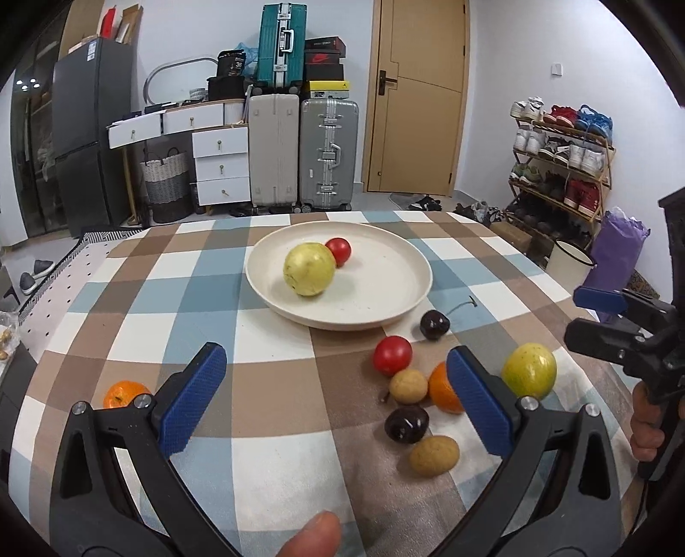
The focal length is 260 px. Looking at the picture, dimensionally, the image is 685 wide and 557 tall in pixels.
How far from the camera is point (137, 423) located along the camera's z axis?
4.8 centimetres

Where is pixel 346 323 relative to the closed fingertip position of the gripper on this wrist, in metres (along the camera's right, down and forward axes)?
(0.010, 0.015, 0.107)

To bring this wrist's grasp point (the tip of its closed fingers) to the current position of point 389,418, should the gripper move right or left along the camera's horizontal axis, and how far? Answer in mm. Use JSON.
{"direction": "right", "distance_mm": 40}

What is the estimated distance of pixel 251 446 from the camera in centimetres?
15.7

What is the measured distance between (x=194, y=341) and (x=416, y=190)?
2843 millimetres

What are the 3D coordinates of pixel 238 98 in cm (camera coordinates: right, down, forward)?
(-68.7, -120.3, 148.0)

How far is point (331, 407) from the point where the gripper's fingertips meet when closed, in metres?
0.10

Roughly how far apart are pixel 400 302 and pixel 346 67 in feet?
8.06

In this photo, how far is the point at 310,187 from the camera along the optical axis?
73.87 inches

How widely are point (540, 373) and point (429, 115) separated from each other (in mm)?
2811

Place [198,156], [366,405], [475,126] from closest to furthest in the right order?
1. [366,405]
2. [198,156]
3. [475,126]

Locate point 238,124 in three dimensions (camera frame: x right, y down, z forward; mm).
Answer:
(-688, -1023, 1566)

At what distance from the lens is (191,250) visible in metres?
0.39

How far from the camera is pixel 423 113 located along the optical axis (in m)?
2.26

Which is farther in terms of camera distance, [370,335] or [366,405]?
[370,335]

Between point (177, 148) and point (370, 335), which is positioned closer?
point (370, 335)

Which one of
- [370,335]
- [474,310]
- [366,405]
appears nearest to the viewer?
[366,405]

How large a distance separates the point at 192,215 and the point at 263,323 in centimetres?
204.0

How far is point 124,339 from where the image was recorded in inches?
8.63

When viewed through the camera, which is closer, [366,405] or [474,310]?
[366,405]

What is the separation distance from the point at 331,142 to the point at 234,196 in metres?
0.82

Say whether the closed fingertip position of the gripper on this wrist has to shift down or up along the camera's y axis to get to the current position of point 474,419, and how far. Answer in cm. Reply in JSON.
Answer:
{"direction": "down", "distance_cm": 1.8}

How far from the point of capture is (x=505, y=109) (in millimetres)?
1807

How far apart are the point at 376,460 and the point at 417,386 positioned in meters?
0.07

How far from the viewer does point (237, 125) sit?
1567 mm

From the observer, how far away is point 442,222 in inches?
22.21

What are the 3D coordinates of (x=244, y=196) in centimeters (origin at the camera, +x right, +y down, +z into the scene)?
(-69.3, -55.1, 186.2)
